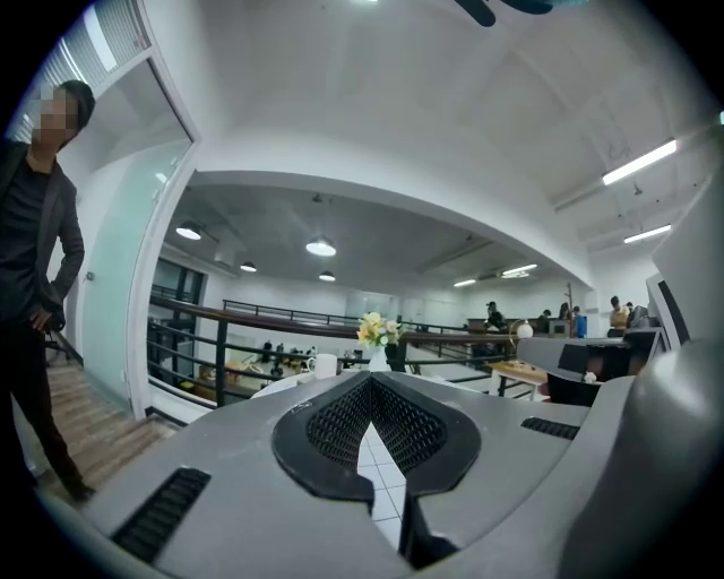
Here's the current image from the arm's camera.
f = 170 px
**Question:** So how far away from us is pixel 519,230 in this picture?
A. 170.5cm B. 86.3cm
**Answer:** A

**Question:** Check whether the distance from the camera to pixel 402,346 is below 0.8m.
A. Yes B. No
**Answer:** B

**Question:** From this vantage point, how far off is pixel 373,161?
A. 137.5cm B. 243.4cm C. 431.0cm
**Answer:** A

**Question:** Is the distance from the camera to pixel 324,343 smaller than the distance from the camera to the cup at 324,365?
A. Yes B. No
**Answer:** B

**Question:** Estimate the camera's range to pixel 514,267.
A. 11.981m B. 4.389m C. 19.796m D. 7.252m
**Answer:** B

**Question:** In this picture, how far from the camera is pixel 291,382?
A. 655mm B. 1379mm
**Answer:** A

